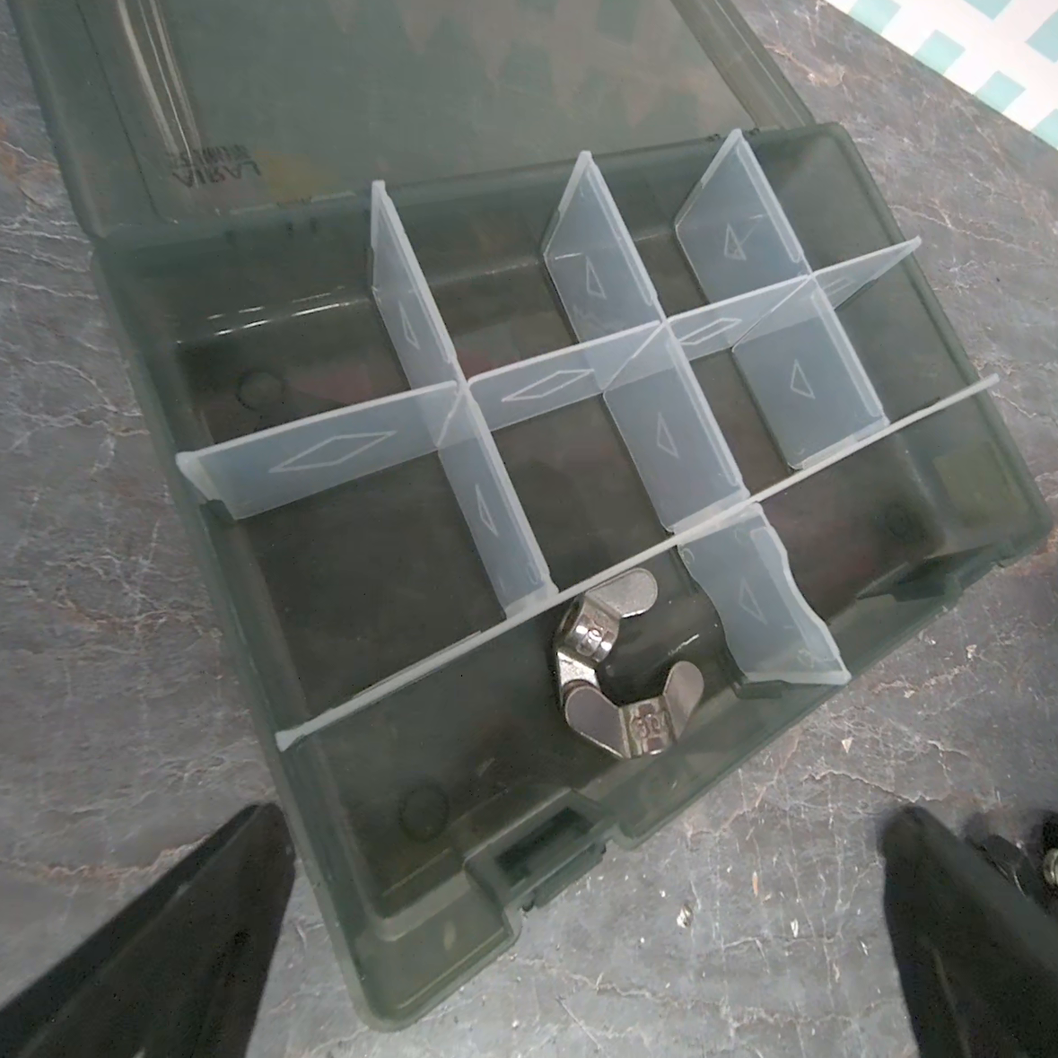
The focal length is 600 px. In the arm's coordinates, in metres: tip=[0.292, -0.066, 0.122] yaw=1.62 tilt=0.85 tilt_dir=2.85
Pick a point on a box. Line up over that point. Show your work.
Box: at (418, 952)
Spot straight below the gripper: (453, 782)
Offset right in the picture ~ -0.013 m
Offset up in the picture ~ -0.034 m
Picture right, in the arm's axes = (cos(yaw), sin(yaw)) = (cos(1.62), sin(1.62)) = (-0.049, 0.999)
Picture up, in the arm's axes = (-sin(yaw), cos(yaw)) = (-0.999, -0.049)
Move = offset right * picture right + offset up * picture up = -0.013 * (-0.049, 0.999) + (-0.034) * (-0.999, -0.049) = (0.035, -0.011) m
Target = tip + move = (0.292, -0.066) + (0.035, -0.011) = (0.327, -0.077) m
Length of the move = sqrt(0.035**2 + (-0.011)**2) = 0.037 m
Lined up to begin with (within 0.02 m)? 0.037 >= 0.02, so no
